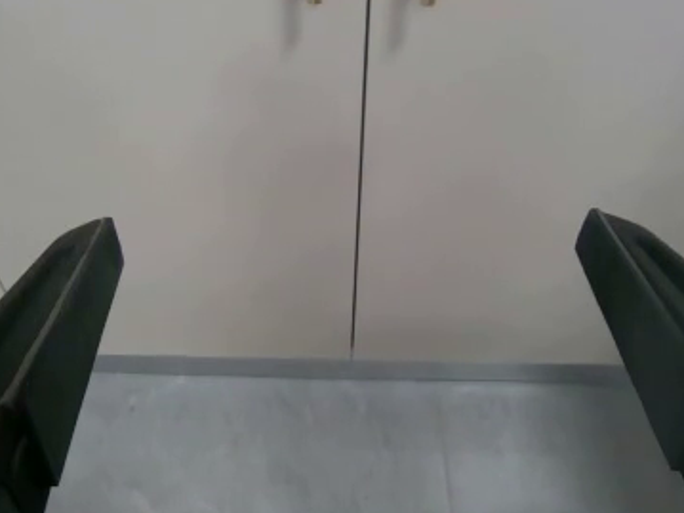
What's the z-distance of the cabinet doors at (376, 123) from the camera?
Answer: 53.5 centimetres
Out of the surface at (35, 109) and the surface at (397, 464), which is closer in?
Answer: the surface at (35, 109)
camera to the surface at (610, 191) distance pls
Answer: 58.5 centimetres
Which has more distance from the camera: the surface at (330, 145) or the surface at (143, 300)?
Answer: the surface at (143, 300)
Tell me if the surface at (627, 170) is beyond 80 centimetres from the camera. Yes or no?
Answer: no
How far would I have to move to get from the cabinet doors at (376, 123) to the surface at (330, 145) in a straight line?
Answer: 4.5 centimetres
